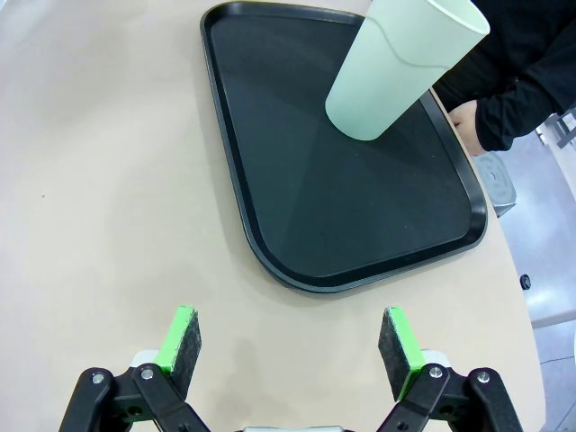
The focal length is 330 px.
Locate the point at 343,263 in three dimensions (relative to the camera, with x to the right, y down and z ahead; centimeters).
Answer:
(4.3, 3.1, 25.4)

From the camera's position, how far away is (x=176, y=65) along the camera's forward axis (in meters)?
0.288

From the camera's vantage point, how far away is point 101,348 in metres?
0.185

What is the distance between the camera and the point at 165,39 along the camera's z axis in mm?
298

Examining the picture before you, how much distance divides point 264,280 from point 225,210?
6.2 centimetres

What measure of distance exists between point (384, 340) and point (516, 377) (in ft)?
0.916

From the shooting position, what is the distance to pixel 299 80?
316 mm

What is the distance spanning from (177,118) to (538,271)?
203.0 centimetres

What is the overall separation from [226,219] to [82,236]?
0.113 metres

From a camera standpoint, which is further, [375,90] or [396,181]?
[396,181]

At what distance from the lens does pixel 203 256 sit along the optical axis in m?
0.230

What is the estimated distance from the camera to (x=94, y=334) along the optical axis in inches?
7.37

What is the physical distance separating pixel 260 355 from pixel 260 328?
20 millimetres

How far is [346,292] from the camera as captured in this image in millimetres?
250

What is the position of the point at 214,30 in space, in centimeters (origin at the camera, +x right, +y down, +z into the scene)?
(-8.4, -21.8, 31.5)

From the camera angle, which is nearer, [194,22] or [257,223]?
[257,223]

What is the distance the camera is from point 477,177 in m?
0.329

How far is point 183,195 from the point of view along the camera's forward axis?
0.795 ft

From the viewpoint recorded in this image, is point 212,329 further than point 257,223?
No

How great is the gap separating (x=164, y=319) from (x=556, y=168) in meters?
2.993

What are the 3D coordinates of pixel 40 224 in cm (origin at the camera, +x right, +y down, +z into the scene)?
(-19.2, 0.1, 20.0)

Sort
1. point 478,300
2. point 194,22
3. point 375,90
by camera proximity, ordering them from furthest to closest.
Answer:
1. point 194,22
2. point 478,300
3. point 375,90

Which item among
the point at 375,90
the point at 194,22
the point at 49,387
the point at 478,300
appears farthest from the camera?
the point at 194,22
